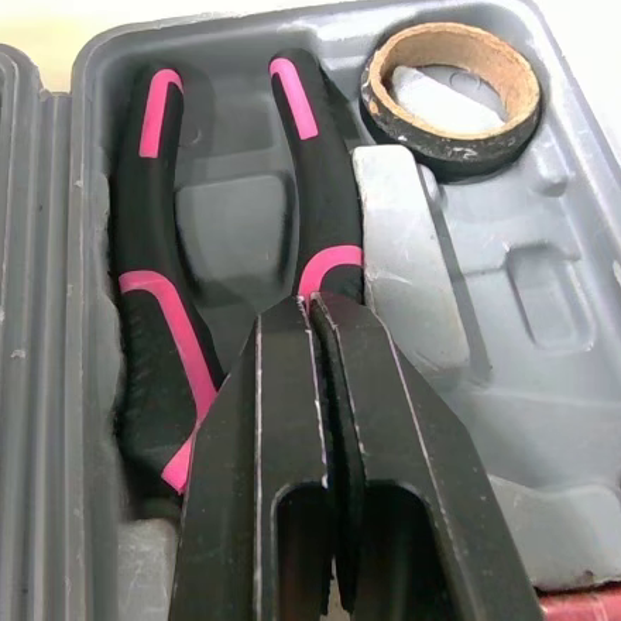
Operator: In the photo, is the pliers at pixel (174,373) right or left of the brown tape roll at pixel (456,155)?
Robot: Left
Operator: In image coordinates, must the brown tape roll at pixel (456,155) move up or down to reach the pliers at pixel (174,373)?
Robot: Down
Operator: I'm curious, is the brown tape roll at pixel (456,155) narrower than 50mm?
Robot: Yes
